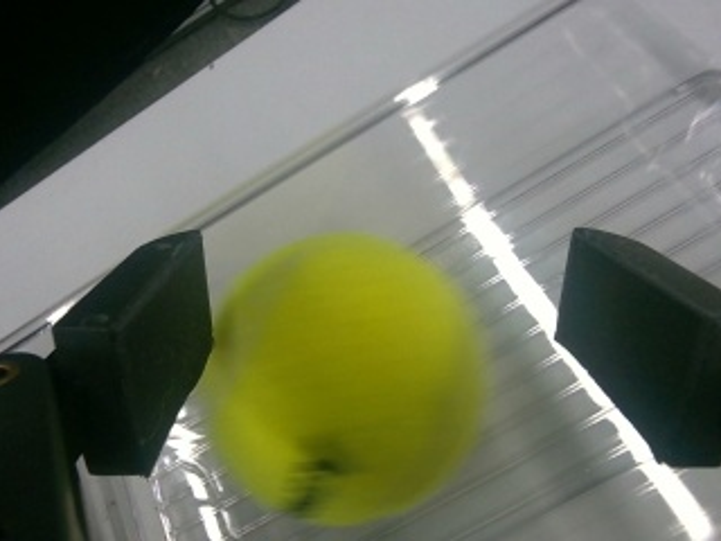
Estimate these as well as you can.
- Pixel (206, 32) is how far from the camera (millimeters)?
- 1113 mm
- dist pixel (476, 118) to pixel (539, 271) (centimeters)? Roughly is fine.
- 6 cm
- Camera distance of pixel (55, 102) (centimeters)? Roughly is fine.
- 101 cm
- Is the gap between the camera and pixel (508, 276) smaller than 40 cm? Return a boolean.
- True
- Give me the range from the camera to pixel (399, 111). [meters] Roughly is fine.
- 0.19 m
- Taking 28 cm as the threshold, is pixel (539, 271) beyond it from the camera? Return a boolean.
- False
